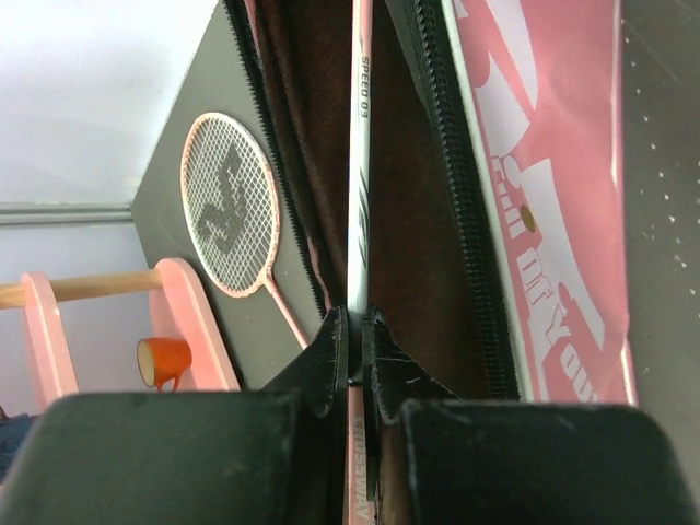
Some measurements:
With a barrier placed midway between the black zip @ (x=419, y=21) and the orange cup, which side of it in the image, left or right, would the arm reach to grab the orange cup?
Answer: left
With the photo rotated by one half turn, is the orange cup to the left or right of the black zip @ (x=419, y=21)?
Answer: right
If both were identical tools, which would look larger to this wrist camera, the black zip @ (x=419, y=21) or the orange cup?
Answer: the black zip
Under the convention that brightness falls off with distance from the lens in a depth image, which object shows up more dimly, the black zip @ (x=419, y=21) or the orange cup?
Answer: the orange cup
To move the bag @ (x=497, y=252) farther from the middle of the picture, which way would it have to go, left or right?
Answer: right
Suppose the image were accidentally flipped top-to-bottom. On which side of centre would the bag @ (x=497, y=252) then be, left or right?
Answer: right
